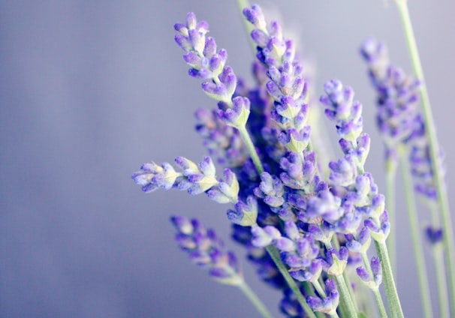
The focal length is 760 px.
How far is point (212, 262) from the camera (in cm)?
24.3
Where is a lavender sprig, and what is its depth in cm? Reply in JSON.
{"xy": [215, 76], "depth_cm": 20.5}
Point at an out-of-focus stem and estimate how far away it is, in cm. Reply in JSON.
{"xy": [391, 210], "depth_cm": 26.0}
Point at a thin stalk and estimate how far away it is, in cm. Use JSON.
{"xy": [417, 239], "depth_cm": 26.2}
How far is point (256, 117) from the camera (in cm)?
24.0
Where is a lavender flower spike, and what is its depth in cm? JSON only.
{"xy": [282, 80], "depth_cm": 20.3}
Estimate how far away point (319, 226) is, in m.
0.20
